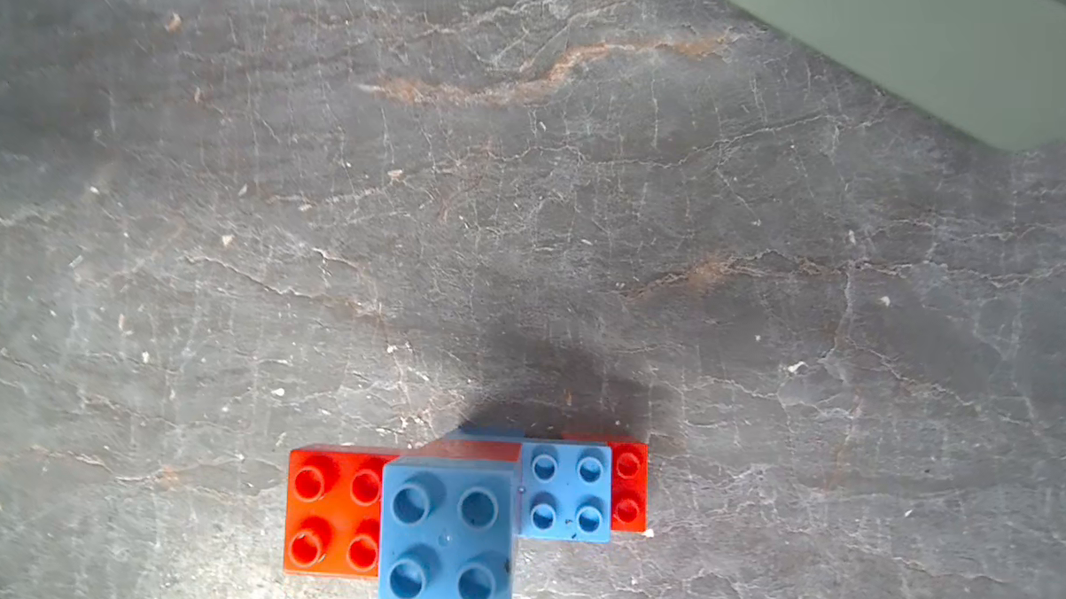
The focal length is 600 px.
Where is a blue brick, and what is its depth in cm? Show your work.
Position in the image: (447, 509)
Edges: (381, 532), (513, 540)
Size in the image = sqrt((513 - 381)^2 + (540 - 532)^2) = 132 px
True size: about 3.2 cm
Distance from the camera = focal length * true size / size in the image = 600 * 3.2 / 132 = 14.5 cm
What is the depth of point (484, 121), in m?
0.29
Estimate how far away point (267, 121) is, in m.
0.30
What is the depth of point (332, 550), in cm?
16.6
